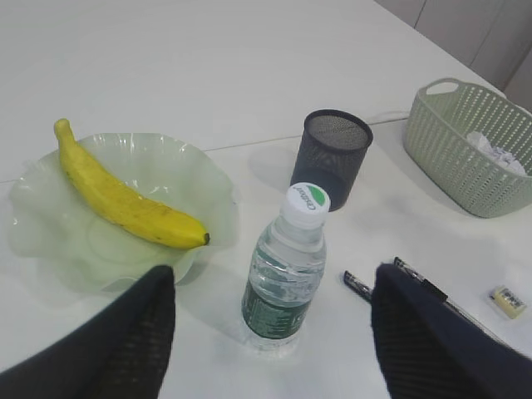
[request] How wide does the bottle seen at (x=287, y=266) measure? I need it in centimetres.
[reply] 6cm or so.
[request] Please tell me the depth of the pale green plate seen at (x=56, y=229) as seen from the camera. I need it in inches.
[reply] Roughly 17in.
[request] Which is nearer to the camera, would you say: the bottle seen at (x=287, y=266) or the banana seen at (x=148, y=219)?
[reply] Going with the bottle.
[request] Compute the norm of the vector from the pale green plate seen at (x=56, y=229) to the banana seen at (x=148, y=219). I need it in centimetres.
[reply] I get 9cm.
